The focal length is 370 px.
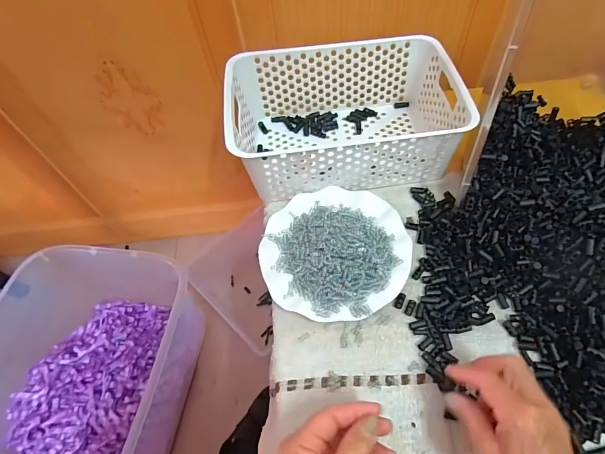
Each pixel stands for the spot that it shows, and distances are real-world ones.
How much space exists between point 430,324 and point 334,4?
499mm

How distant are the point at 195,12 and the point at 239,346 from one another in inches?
27.54

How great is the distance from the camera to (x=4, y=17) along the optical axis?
58.4cm

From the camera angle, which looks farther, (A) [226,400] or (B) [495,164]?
(A) [226,400]

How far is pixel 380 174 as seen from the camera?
495 mm

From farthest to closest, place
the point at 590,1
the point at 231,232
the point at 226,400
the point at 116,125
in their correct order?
1. the point at 231,232
2. the point at 226,400
3. the point at 116,125
4. the point at 590,1

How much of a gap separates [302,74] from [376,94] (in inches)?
5.05

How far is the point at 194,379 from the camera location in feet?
2.877

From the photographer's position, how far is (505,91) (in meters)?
0.466

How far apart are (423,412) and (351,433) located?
102mm

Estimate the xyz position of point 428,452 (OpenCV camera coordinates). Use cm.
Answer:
(12.3, 21.9, 34.9)

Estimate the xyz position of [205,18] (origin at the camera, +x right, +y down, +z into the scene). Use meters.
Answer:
(-0.150, -0.326, 0.596)

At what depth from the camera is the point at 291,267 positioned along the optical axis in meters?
0.454

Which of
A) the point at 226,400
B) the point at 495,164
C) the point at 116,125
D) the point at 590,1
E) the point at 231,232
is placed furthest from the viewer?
the point at 231,232

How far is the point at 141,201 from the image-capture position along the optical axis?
920 millimetres

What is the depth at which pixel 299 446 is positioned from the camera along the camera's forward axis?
0.298 m

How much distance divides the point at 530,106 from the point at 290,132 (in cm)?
34.9

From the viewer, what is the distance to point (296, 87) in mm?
578

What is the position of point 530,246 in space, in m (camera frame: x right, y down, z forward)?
(0.274, 0.024, 0.419)

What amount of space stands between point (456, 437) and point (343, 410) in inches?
5.03

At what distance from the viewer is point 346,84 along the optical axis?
58.2cm

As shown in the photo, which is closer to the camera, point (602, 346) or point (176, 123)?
point (602, 346)
